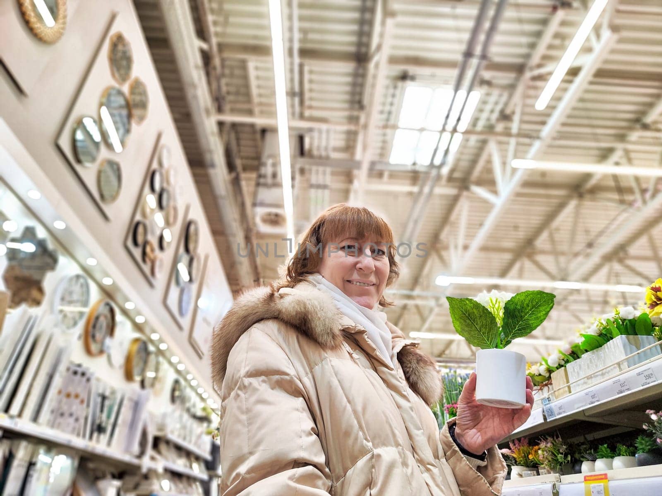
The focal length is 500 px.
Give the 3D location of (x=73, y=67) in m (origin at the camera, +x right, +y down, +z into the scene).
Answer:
(-1.71, -1.20, 3.30)

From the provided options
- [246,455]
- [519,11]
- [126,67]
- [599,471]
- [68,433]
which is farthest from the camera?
[519,11]

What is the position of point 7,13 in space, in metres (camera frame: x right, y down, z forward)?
(-1.63, -1.18, 2.50)

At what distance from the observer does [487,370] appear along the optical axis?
1176mm

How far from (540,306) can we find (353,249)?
57cm

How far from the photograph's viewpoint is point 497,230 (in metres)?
11.4

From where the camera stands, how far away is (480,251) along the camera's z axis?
39.8 ft

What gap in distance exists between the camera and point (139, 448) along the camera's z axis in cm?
480

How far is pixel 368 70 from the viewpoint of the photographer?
7.18m

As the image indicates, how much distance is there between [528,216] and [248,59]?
6839mm

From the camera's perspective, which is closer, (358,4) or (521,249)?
(358,4)

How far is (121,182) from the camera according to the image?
4.19m

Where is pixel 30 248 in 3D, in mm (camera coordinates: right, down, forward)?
(-1885, 4, 3121)

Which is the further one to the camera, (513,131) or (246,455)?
(513,131)

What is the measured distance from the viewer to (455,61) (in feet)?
23.5

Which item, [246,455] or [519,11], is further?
[519,11]

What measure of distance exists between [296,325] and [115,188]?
10.9 ft

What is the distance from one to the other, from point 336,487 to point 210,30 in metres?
6.93

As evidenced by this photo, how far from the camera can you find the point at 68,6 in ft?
10.3

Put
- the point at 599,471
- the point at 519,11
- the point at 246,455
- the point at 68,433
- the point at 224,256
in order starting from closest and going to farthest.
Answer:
the point at 246,455 < the point at 599,471 < the point at 68,433 < the point at 519,11 < the point at 224,256

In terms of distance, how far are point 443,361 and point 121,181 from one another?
3.11m

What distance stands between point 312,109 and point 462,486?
300 inches

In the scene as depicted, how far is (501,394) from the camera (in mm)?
1150
